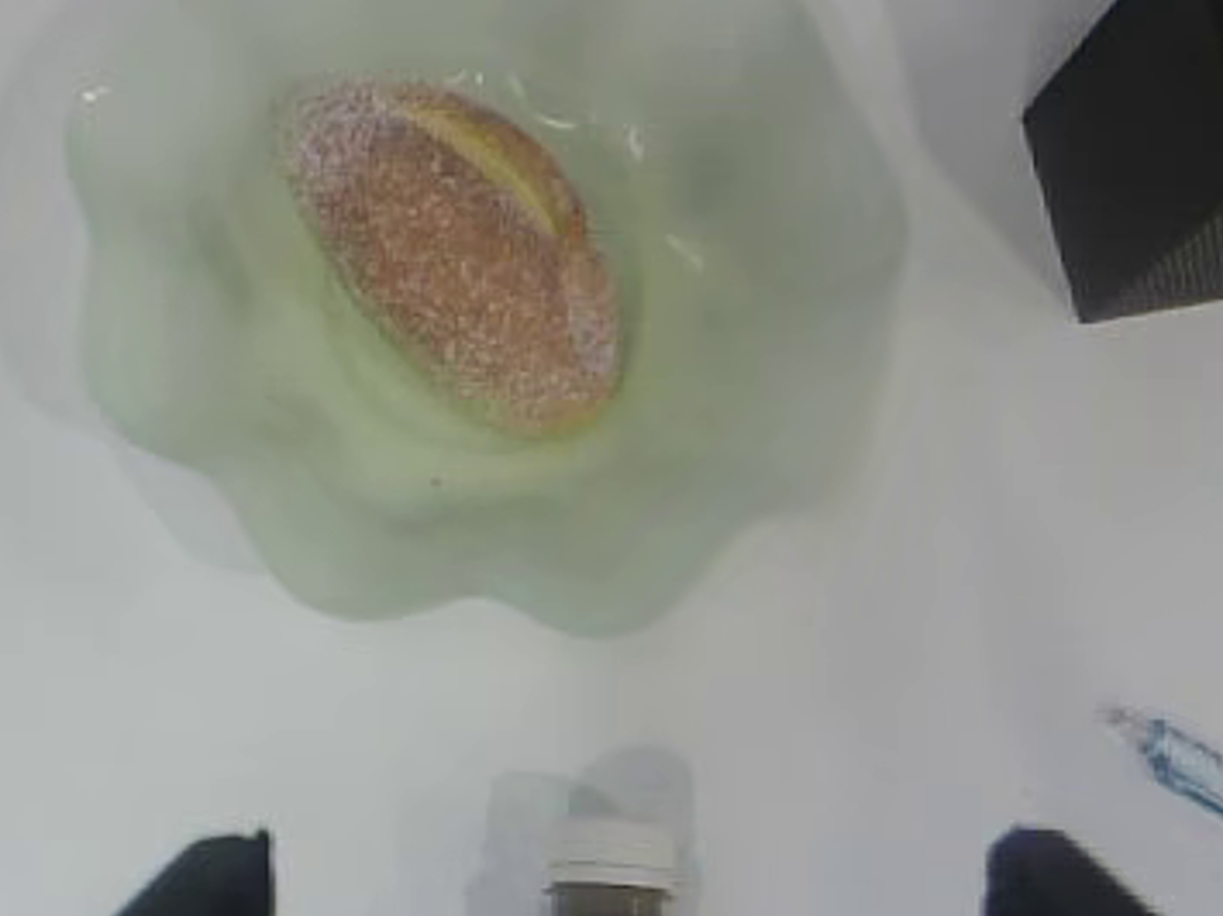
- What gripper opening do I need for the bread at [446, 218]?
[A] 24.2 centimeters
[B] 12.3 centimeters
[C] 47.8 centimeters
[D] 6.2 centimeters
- D
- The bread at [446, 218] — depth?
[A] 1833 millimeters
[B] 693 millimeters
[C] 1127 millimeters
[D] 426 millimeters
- D
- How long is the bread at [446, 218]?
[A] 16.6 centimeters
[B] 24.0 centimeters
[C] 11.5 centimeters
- C
